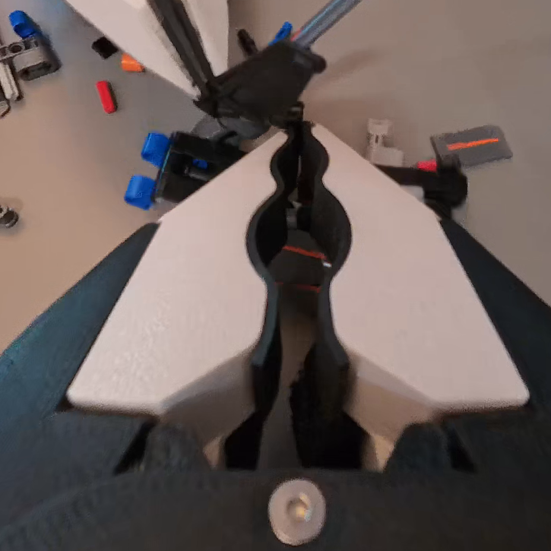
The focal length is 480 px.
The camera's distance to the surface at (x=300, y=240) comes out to 178 millimeters.
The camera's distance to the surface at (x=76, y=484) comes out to 62 millimeters.
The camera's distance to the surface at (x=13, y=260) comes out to 175 millimeters.
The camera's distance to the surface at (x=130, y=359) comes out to 74 millimeters.
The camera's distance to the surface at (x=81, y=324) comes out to 79 millimeters.
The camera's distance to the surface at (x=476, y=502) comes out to 55 millimeters.
